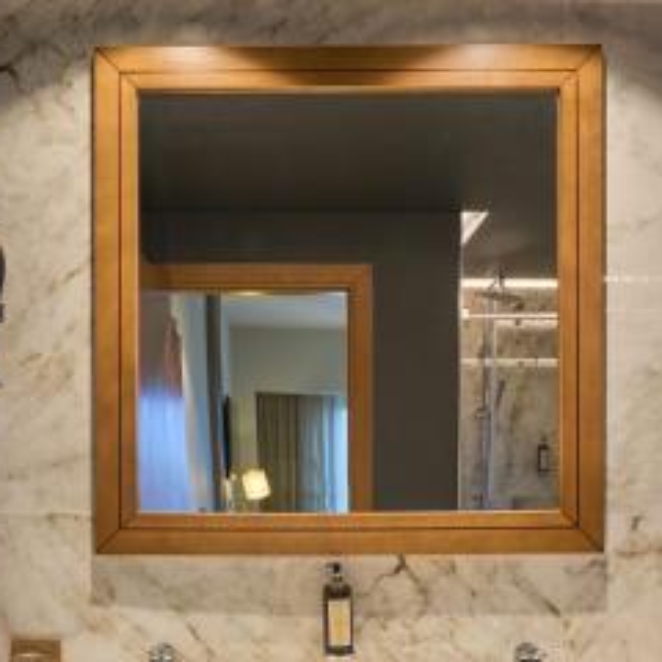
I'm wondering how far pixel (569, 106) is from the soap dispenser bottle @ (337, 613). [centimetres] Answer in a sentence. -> The straight-line distance between the soap dispenser bottle @ (337, 613) and pixel (569, 106) is 105.9 cm.
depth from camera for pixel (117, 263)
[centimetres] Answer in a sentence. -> From the lens, pixel (117, 263) is about 222.1 cm away.
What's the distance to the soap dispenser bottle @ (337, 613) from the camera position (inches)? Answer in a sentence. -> Along the camera's viewing axis, the soap dispenser bottle @ (337, 613) is 85.6 in out.
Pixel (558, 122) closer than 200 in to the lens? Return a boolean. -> true
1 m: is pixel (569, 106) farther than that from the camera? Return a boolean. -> true
